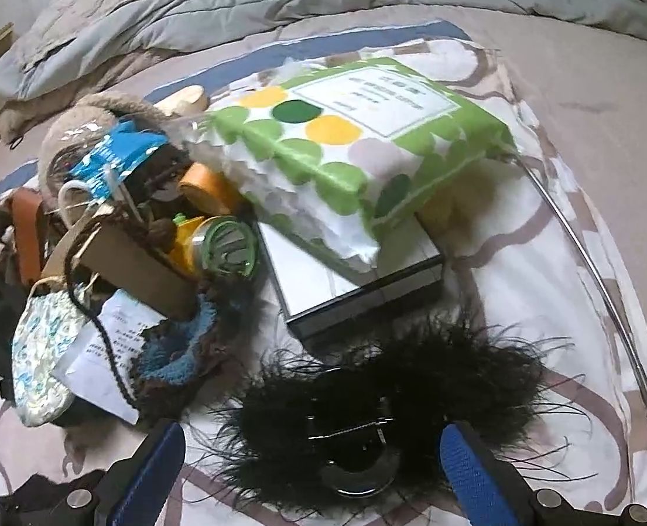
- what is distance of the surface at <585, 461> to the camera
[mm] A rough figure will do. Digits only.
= 128
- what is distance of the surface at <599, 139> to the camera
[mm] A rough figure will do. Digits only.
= 269
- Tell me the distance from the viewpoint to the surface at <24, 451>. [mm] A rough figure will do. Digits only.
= 214
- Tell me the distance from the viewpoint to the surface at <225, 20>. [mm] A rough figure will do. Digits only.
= 522
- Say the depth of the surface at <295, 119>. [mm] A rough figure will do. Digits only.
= 167
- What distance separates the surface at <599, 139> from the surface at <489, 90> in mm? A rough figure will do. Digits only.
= 128
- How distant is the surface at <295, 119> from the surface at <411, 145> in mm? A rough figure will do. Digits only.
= 56
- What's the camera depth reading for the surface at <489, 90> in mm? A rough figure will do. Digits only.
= 277
